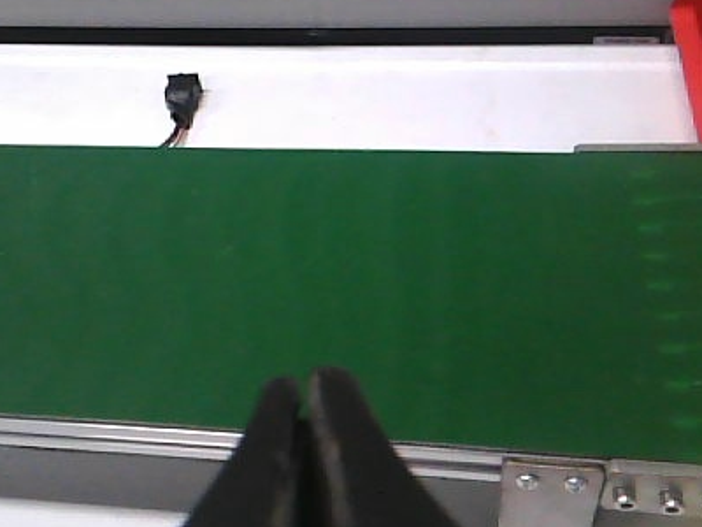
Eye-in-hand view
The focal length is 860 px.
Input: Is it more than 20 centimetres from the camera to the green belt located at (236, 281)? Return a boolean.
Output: True
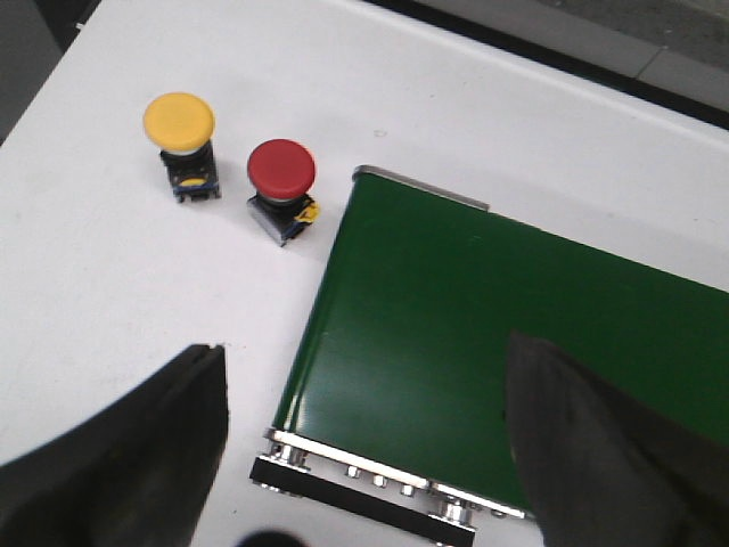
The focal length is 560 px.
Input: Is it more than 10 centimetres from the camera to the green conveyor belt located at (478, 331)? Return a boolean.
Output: True
